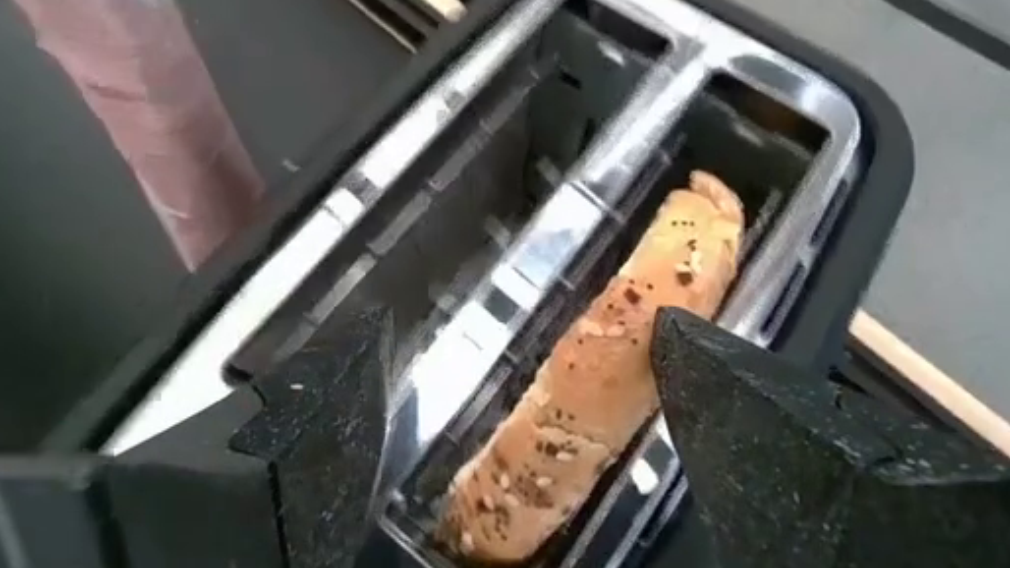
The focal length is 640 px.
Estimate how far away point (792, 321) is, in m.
0.15
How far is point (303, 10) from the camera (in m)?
0.41
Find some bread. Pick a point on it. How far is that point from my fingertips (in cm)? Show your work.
Where the fingertips would meet: at (532, 329), depth ≈ 10.9 cm
Bread: at (523, 484), depth ≈ 11.2 cm
Ahead = object depth - fingertip depth = 11.2 - 10.9 = 0.3 cm
Right of the fingertips ≈ -0.1 cm
Down from the fingertips ≈ 2.8 cm
Straight-line distance = sqrt(ahead^2 + right^2 + down^2) = sqrt(0.3^2 + (-0.1)^2 + 2.8^2) = 2.8 cm
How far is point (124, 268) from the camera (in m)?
0.34
